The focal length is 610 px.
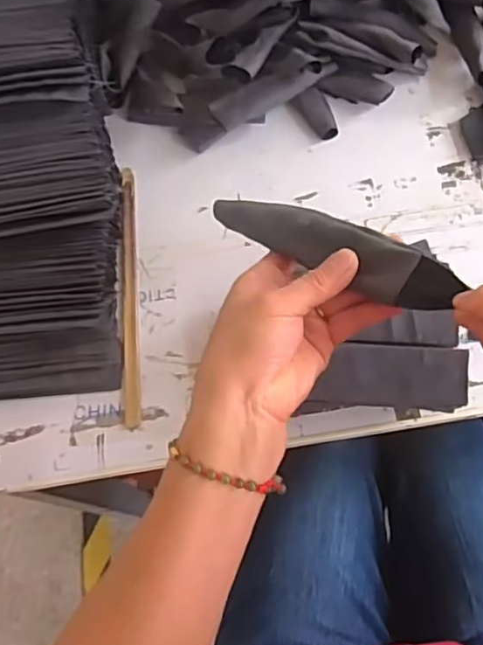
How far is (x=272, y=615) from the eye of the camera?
1.801ft

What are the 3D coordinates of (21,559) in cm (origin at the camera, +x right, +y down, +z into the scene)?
(-43.3, 47.4, 132.7)

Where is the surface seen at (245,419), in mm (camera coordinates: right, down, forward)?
(4, 53, 349)

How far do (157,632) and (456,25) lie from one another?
2.128 feet

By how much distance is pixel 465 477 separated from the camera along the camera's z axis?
1.904ft

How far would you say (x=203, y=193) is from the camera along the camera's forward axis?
2.108 feet

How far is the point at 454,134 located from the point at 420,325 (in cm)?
25.8

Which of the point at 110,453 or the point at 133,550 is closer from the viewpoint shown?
the point at 133,550

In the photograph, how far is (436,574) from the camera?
56.6 centimetres

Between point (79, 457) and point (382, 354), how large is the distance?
0.28 meters

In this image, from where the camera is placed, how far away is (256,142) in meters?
0.65

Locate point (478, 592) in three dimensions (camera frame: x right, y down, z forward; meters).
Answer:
(0.212, 0.240, 0.535)

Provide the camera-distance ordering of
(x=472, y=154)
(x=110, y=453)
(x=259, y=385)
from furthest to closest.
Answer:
(x=472, y=154) > (x=110, y=453) > (x=259, y=385)

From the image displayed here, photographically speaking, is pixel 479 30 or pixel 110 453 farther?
pixel 479 30

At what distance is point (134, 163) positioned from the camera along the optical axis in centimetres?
66.0

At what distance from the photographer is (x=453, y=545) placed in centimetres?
56.3

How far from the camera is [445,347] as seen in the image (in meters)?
0.48

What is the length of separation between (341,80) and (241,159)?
14.0 cm

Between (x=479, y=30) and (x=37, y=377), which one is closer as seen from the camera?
(x=37, y=377)

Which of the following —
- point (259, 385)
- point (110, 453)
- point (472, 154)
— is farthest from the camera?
point (472, 154)

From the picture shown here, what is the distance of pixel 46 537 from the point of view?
1.34 meters

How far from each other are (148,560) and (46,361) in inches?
10.60

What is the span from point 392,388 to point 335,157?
277 millimetres
